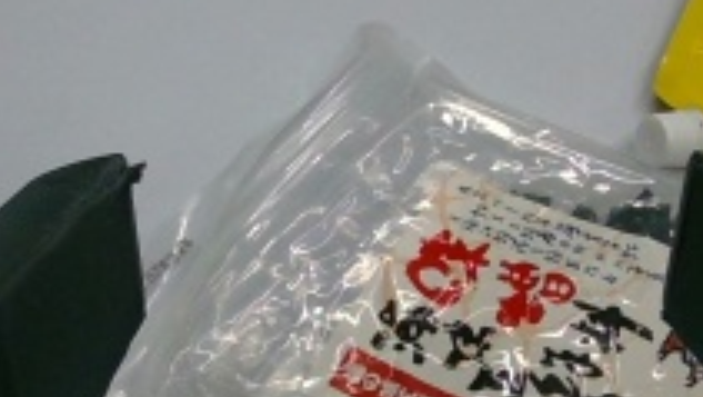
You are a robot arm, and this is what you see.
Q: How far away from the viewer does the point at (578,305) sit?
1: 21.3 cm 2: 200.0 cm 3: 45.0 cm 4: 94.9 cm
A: 1
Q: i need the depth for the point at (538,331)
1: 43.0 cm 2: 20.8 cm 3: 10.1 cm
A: 2
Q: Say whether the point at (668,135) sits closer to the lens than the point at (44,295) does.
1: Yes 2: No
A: 2
